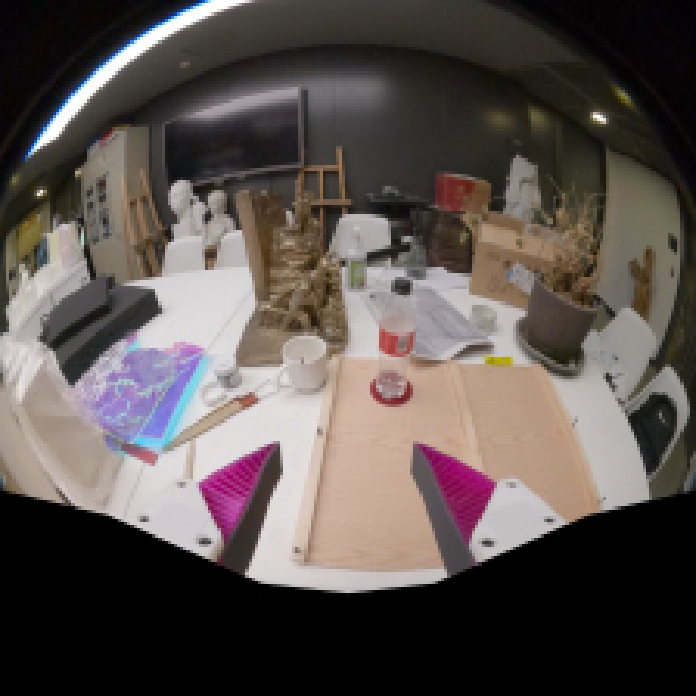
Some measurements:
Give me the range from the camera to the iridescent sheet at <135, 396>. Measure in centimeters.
46.8 cm.

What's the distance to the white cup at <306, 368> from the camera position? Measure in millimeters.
500 mm.

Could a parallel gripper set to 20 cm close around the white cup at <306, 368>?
Yep.

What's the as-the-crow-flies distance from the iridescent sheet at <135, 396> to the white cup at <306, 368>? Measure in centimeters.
42.0 cm.

